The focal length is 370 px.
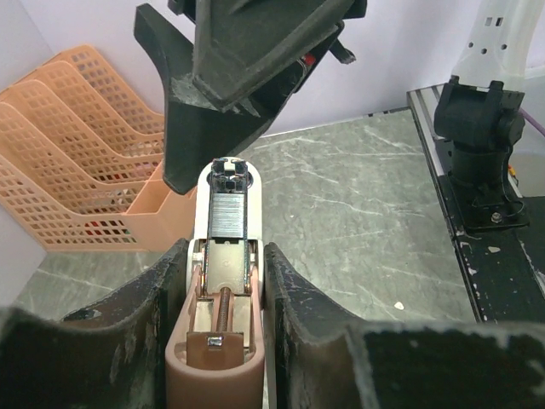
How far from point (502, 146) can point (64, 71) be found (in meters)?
0.754

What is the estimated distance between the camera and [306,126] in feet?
2.726

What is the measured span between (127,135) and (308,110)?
40.5 cm

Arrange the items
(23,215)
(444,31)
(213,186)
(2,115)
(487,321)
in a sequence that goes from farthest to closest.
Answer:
(444,31), (23,215), (2,115), (487,321), (213,186)

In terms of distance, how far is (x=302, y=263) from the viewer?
510 mm

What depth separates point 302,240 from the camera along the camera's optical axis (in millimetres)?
543

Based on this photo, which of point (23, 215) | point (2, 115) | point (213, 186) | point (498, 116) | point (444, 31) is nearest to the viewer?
point (213, 186)

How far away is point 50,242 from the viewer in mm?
672

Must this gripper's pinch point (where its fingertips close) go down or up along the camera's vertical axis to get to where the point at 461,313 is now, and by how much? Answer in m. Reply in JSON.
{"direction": "down", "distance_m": 0.097}

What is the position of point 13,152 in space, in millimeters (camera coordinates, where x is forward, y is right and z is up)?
(623, -465, 93)

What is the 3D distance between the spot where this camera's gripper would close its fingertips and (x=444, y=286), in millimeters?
363

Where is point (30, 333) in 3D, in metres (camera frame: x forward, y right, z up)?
(0.032, -0.022, -0.012)

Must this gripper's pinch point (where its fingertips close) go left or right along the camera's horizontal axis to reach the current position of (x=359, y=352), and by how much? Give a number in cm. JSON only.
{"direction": "right", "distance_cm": 2.5}

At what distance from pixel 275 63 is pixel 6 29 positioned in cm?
80.7

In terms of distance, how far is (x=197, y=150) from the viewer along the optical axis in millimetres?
177

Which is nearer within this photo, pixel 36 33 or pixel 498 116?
pixel 498 116

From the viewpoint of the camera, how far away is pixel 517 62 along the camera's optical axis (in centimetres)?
40.8

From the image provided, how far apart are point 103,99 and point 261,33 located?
72.9 cm

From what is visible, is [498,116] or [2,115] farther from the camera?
[2,115]

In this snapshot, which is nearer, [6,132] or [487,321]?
[487,321]

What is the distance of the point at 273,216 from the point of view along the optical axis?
1.968 feet

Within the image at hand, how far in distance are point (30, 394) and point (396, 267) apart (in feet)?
1.558

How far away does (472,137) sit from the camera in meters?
0.447

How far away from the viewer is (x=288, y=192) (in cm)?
63.5

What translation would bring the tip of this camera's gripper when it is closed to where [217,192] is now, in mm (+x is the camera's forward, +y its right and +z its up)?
(2, -6, 23)

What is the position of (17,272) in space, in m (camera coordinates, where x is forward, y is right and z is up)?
(0.633, -0.466, -0.124)

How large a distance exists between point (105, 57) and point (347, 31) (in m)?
0.501
